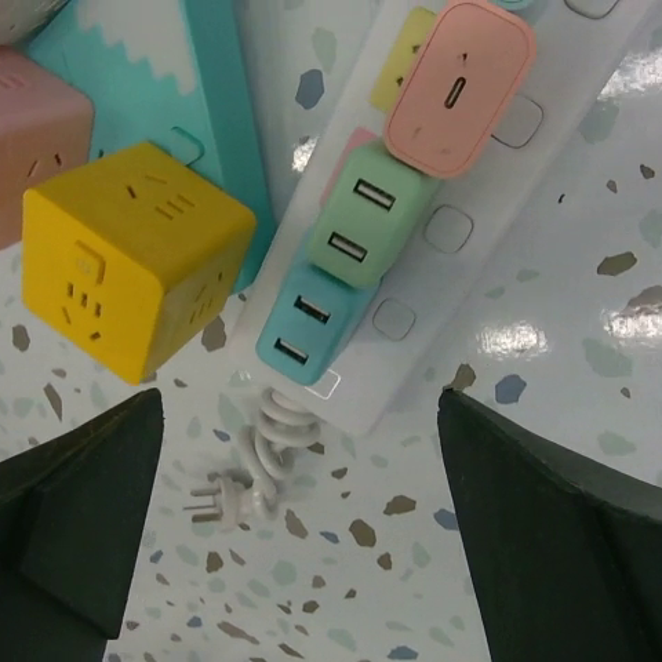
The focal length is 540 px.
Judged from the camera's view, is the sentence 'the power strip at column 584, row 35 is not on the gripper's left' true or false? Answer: True.
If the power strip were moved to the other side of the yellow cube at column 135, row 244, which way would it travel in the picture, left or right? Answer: Left.
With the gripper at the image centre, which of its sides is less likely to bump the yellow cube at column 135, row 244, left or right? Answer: Right.
